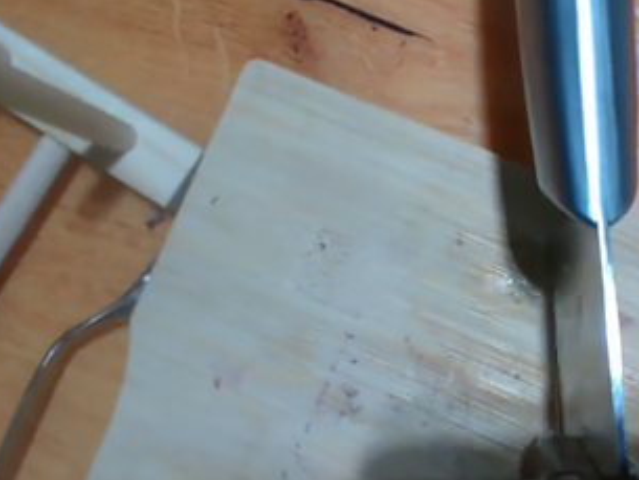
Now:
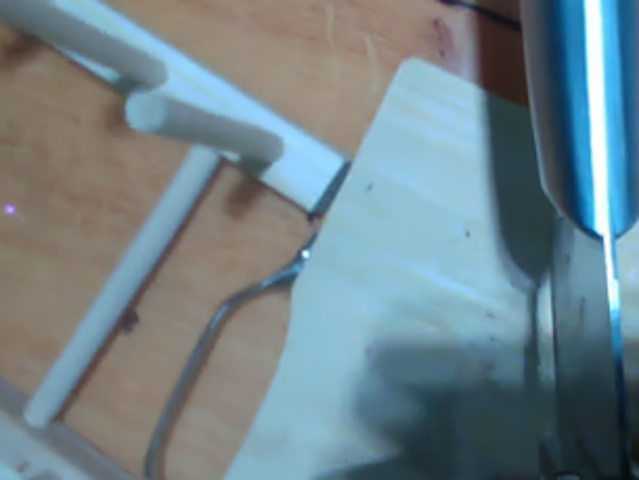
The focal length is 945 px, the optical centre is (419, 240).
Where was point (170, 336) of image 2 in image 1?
[0, 357]
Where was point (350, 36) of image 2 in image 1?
[200, 32]
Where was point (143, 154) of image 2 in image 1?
out of view
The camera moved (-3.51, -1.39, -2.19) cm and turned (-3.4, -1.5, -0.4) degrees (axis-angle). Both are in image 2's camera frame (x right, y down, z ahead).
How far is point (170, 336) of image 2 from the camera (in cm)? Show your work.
Match in image 1: (0, 357)
Lens distortion: small
With the camera's turn undone = (0, 357) rotated by (3.4, 1.5, 0.4) degrees = (31, 297)
Disparity in x = 31 - 170 = -139 px
Pixels from centre = 31 - 419 = -388 px
Depth = (focal length * move right - pixels from centre * move ahead) / disparity = (945 * (-3.51) - (-388) * (-2.19)) / (-139) = (-3316.95 - 849.72) / (-139) = -4166.67 / (-139) = 30.0 cm
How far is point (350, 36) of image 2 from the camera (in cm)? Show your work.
Match in image 1: (200, 32)
Lens distortion: small
With the camera's turn undone = (200, 32) rotated by (3.4, 1.5, 0.4) degrees = (225, -28)
Disparity in x = 225 - 350 = -125 px
Pixels from centre = 225 - 419 = -194 px
Depth = (focal length * move right - pixels from centre * move ahead) / disparity = (945 * (-3.51) - (-194) * (-2.19)) / (-125) = (-3316.95 - 424.86) / (-125) = -3741.81 / (-125) = 29.9 cm
